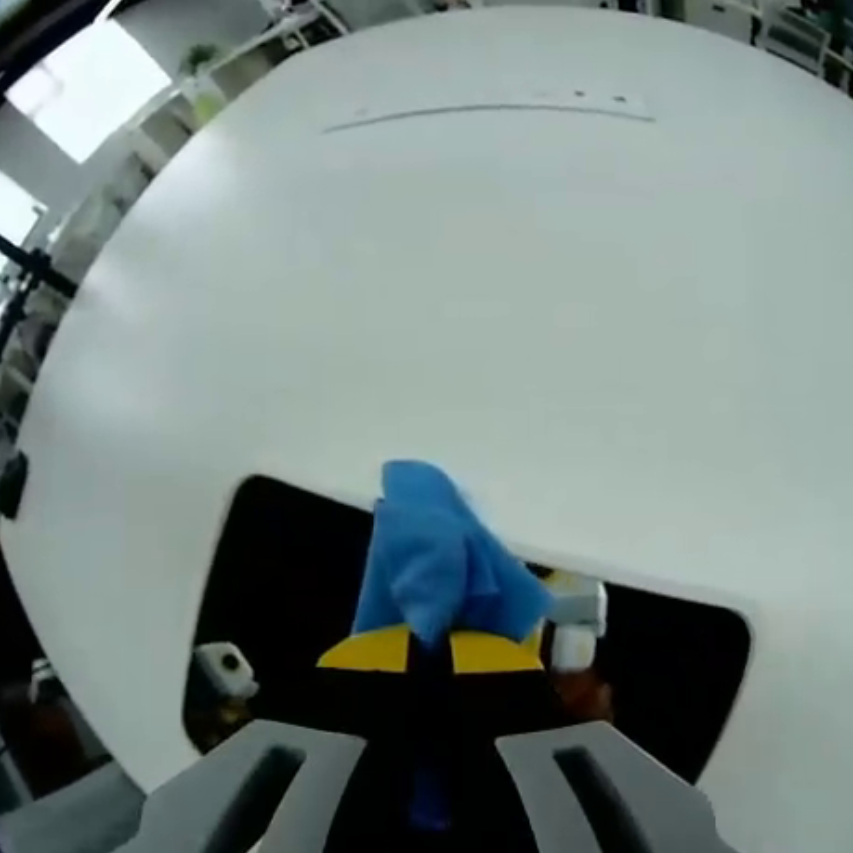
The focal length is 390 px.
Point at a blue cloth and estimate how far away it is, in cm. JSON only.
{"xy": [439, 575], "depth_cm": 10.3}
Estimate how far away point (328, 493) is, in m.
0.16
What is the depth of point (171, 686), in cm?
16.3
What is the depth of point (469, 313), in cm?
16.6
